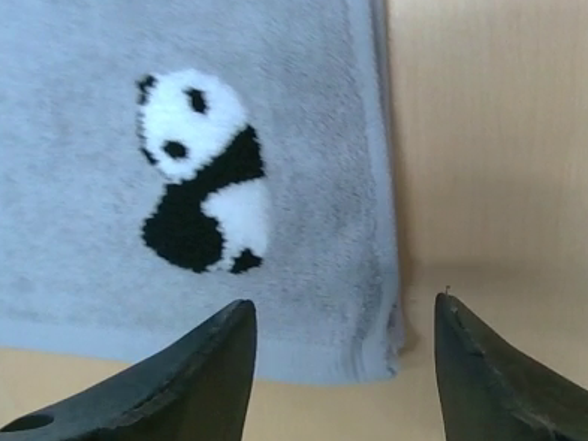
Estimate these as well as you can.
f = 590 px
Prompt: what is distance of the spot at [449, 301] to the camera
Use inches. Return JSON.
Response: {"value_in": 5.4}

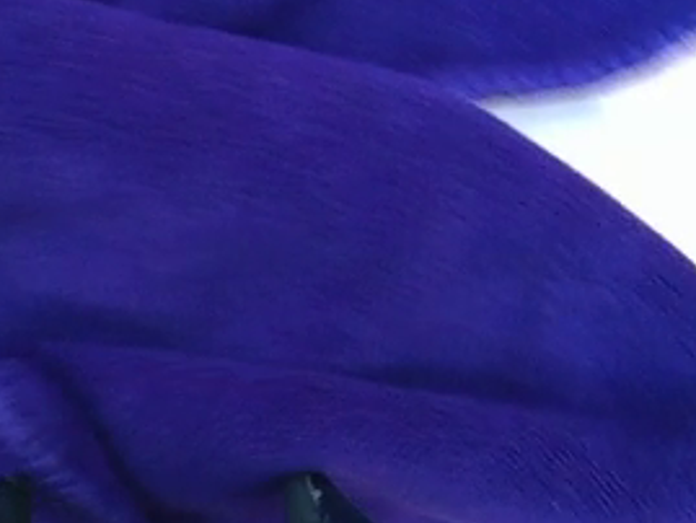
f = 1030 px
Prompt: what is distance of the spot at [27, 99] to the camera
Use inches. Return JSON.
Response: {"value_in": 5.1}

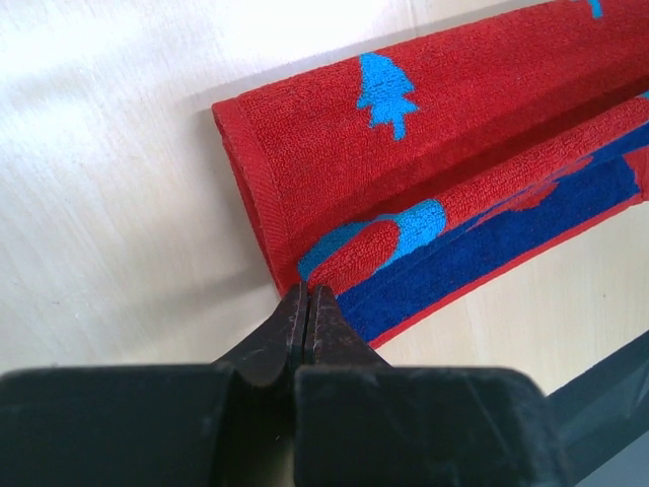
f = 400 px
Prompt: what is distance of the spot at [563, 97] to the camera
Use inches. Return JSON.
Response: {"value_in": 8.0}

